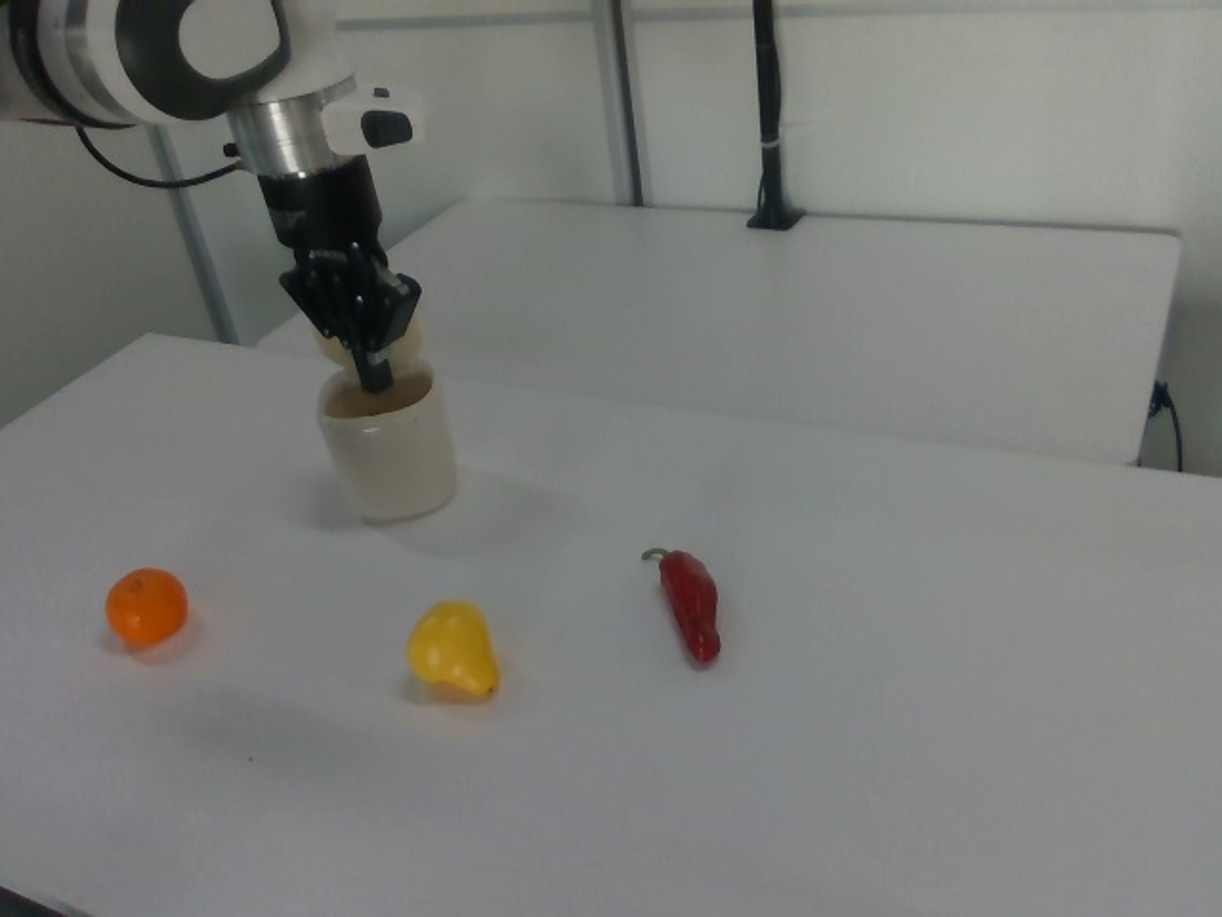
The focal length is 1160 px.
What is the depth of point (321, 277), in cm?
83.4
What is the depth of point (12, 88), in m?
0.693
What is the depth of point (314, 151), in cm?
75.5
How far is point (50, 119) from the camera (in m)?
0.718
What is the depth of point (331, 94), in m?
0.749
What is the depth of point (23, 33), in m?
0.674
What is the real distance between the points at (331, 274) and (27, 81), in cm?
21.9
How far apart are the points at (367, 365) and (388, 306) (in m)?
0.072
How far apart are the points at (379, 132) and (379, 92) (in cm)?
3.3
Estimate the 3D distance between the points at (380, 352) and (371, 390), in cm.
3.3
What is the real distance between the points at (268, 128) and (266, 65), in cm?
5.7
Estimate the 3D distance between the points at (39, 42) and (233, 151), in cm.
14.2
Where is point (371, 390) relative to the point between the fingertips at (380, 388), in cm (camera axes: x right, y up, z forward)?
-0.5, -0.2, -1.1
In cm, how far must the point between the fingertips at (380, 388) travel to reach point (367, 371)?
2.5
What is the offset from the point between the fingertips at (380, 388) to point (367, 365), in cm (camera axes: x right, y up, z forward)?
-0.5, 1.6, -2.4
